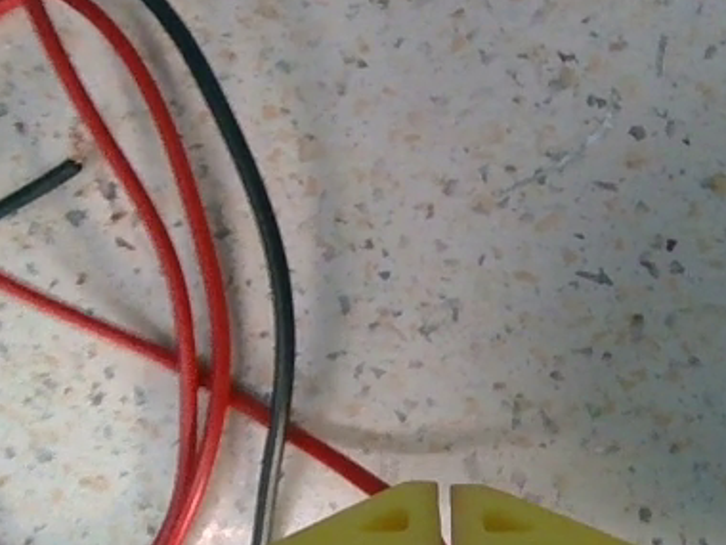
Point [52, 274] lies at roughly 0.150 meters from the camera.
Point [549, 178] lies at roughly 0.113 meters from the camera.
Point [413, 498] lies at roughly 0.086 meters from the camera.
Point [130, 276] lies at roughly 0.143 meters from the camera.
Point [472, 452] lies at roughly 0.122 meters from the camera.
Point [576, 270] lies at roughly 0.113 meters from the camera.
